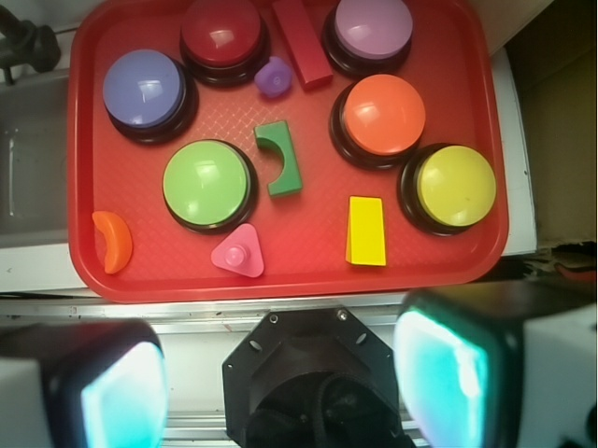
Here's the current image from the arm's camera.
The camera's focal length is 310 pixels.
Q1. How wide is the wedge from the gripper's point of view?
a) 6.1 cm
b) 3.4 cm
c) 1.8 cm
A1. b

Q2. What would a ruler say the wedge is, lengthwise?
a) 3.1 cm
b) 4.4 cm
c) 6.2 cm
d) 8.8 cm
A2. c

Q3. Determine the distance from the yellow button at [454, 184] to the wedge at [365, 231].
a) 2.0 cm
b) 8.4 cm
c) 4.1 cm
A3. b

